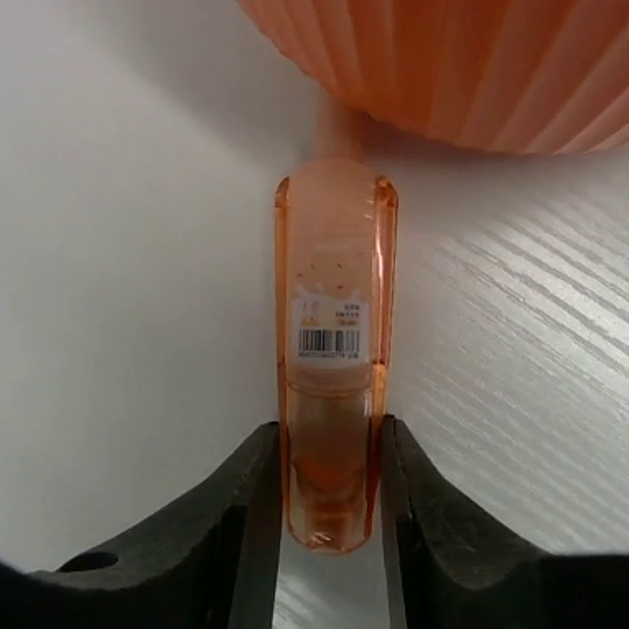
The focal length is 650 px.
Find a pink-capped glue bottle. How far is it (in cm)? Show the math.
Location: (336, 205)
Opposite edges: (277, 325), (391, 325)
Apparent span = 391 − 277 = 114 px
True span ≈ 2.4 cm
Depth = focal length × true span / apparent span = 650 × 2.4 / 114 = 13.7 cm
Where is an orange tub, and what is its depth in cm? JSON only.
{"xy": [526, 53], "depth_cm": 7.9}
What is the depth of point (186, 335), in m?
0.152
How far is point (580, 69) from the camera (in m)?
0.081
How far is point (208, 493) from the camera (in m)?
0.100
